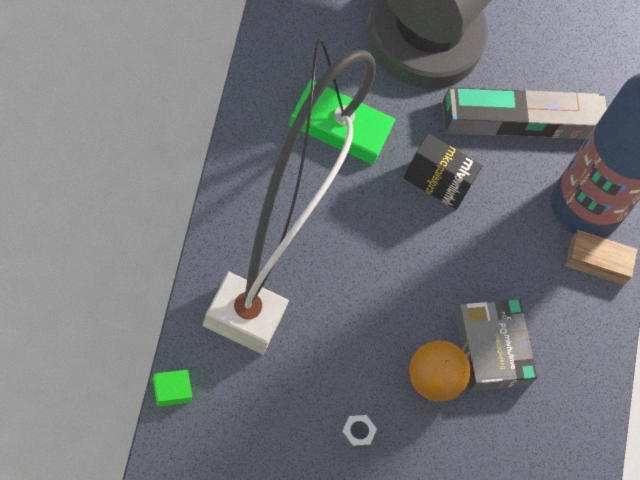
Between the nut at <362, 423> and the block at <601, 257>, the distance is 0.3 m.
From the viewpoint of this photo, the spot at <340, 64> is 1.6 m away.
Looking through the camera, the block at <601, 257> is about 1.8 m away.
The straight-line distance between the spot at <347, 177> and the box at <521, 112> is 0.2 m.
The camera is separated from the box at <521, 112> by 1.8 m.
